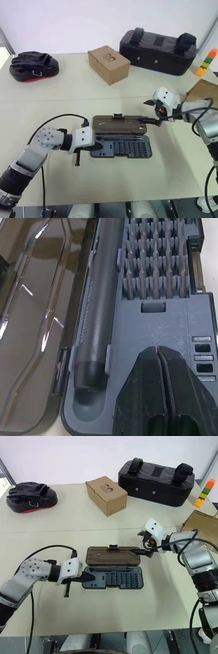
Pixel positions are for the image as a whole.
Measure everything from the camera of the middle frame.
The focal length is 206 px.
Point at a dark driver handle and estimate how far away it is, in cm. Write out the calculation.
Pixel: (96, 310)
Edges: (89, 300), (114, 303)
Size in pixels = √((114 − 89)² + (303 − 300)²) = 25 px
Physical size ≈ 1.4 cm
Depth = focal length × physical size ÷ size in pixels = 206 × 1.4 ÷ 25 = 11.5 cm
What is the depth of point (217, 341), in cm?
10.3
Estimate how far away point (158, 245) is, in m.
0.137
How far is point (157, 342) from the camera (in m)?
0.107
